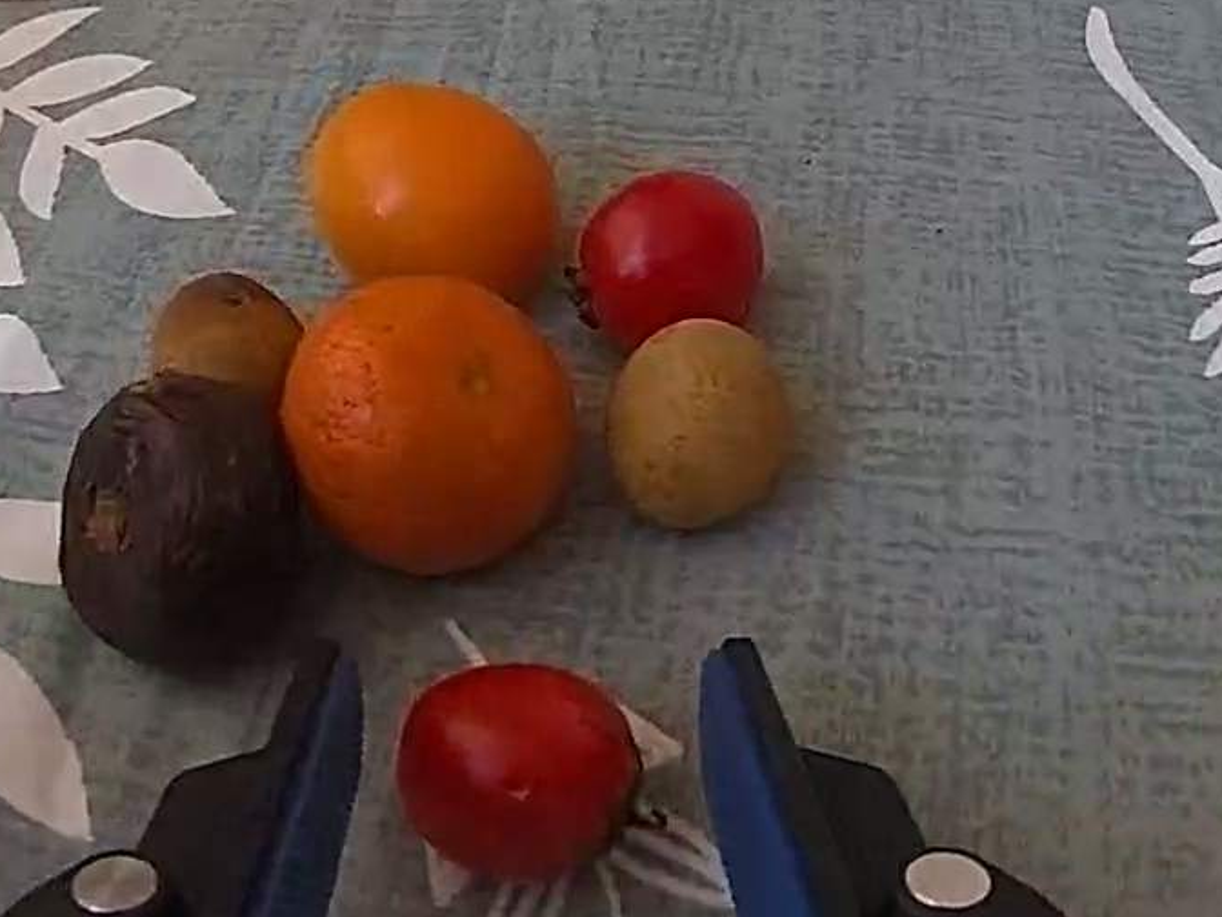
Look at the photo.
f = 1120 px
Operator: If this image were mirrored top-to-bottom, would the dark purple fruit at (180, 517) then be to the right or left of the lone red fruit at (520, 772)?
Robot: Left
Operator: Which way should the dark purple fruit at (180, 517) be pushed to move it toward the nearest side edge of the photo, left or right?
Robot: Left
